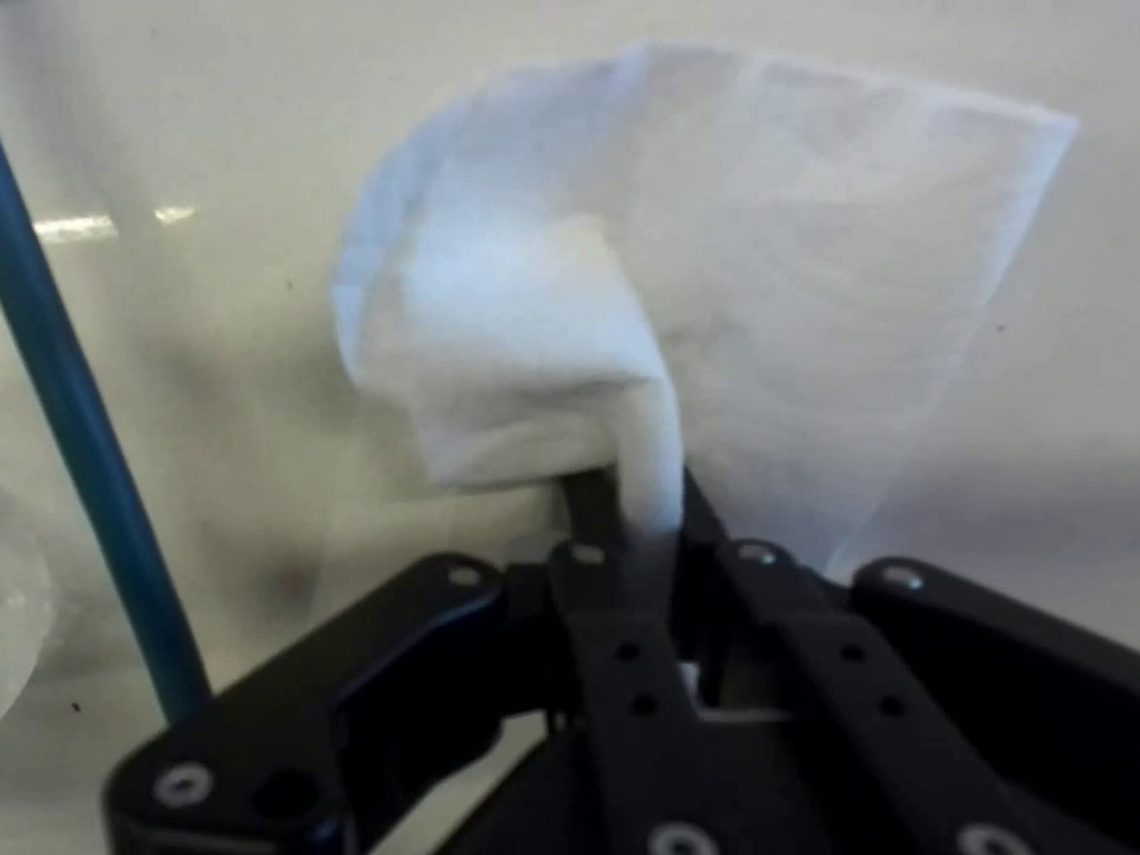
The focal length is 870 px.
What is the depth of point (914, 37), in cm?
14.3
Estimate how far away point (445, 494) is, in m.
0.174
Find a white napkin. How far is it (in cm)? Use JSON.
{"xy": [799, 238], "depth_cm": 15.3}
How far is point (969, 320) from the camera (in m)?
0.160
